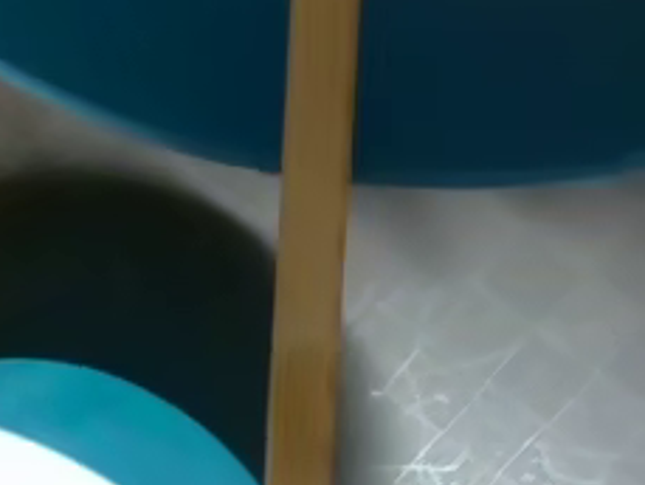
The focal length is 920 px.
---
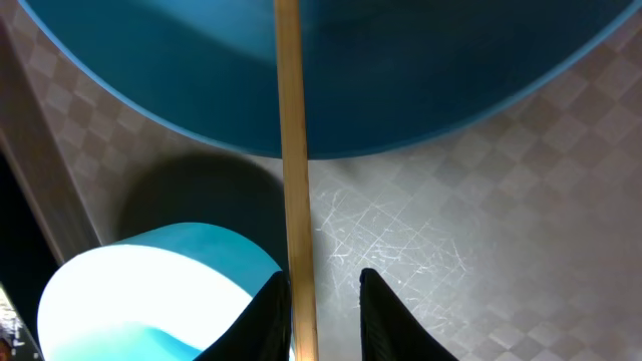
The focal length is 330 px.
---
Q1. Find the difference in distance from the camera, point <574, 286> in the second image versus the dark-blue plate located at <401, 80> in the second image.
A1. 3.2 centimeters

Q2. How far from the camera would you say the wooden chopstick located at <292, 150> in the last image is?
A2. 8.8 centimeters

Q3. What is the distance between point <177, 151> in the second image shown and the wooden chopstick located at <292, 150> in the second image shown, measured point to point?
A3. 9.3 centimeters

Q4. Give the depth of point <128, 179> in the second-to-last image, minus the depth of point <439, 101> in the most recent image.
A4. 6.0 centimeters

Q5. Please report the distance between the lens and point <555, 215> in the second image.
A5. 13.8 centimeters

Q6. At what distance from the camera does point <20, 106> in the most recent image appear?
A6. 15.7 centimeters

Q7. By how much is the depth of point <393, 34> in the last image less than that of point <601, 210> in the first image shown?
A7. 2.1 centimeters

